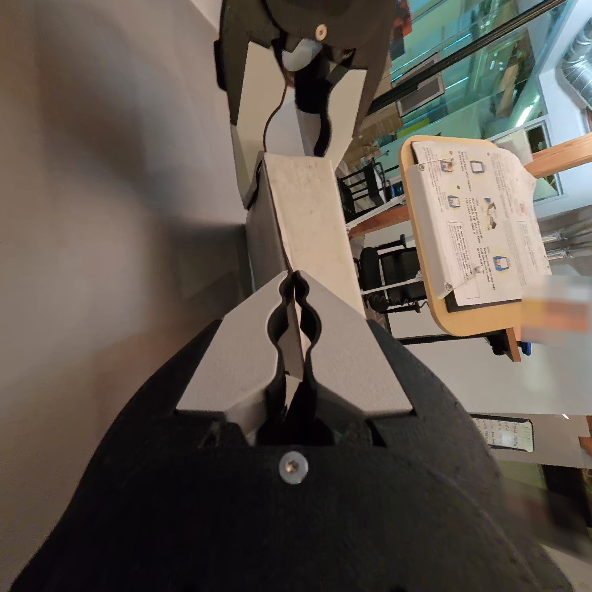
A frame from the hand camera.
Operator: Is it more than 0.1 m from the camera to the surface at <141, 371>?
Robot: Yes
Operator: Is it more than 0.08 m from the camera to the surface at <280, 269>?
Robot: Yes
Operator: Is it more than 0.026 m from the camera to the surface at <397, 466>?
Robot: Yes
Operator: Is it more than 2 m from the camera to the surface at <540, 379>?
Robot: Yes
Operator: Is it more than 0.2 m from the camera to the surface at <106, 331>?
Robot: No
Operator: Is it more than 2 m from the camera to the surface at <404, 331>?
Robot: Yes
